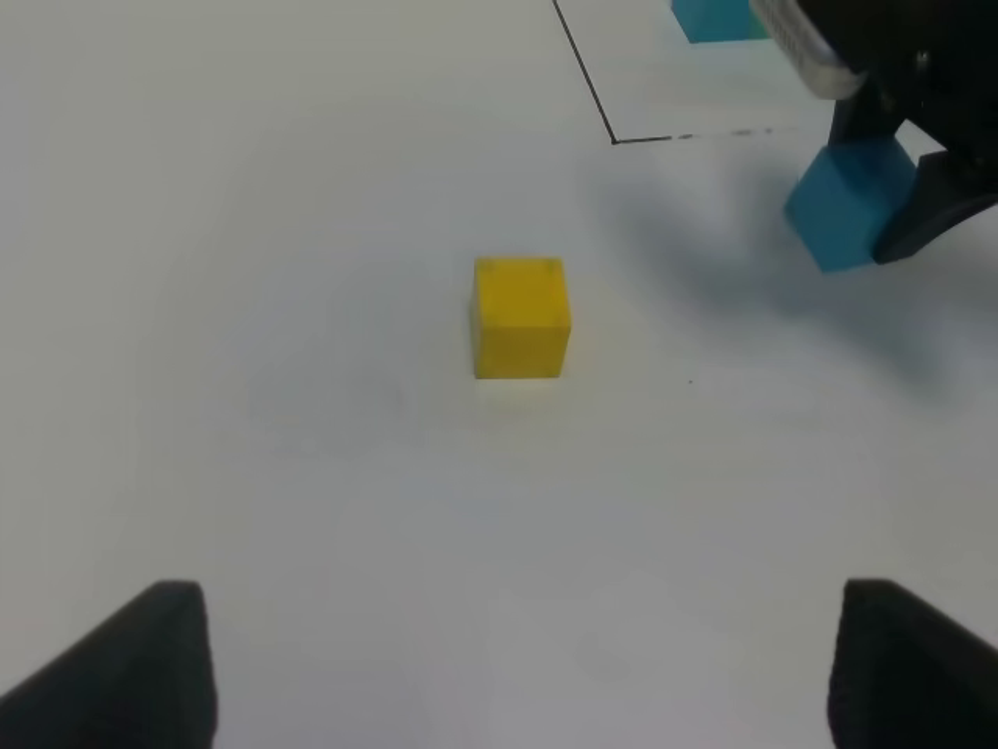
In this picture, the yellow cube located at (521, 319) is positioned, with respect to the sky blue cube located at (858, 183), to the left.
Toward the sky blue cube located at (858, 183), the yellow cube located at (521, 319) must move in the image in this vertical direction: up.
